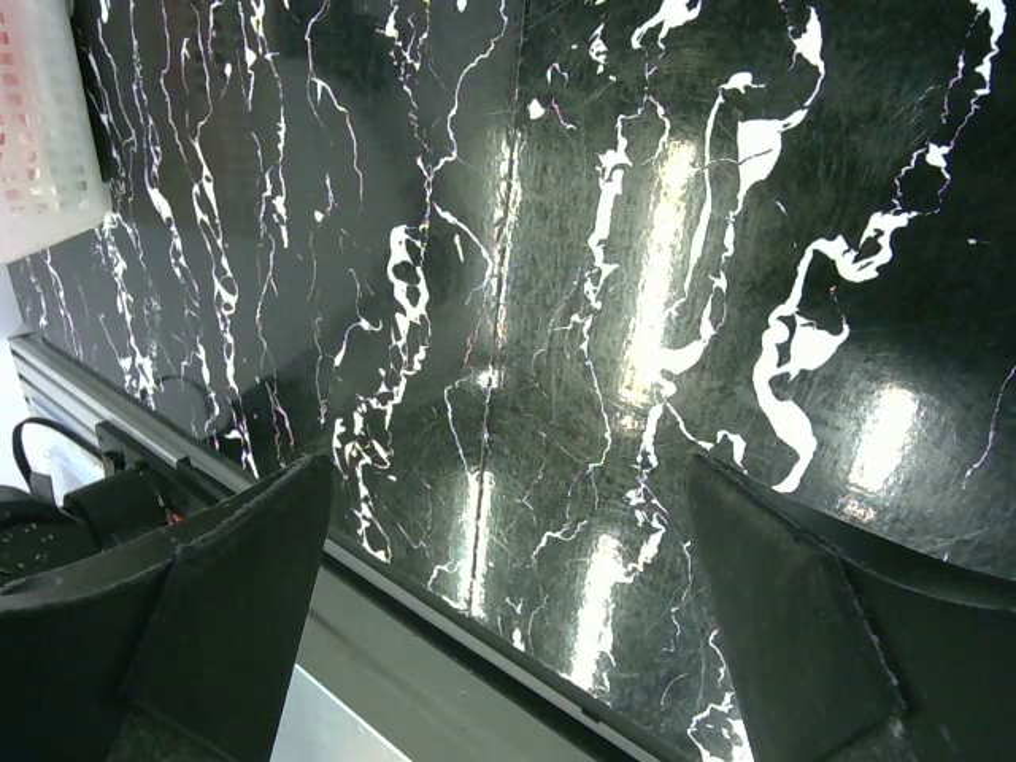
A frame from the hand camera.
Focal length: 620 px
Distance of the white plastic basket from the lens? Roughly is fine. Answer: Estimated at 39 cm.
